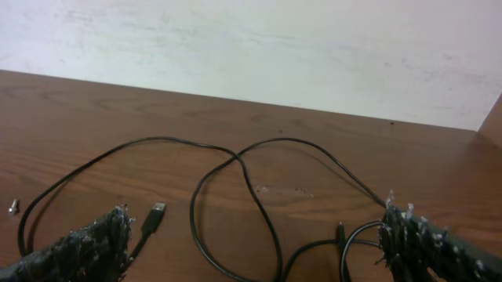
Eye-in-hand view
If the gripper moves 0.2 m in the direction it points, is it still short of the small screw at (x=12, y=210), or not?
nope

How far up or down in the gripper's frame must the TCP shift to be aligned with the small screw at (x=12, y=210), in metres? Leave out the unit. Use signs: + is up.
-0.116

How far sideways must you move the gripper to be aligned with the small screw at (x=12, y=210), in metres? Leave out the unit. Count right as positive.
-0.261

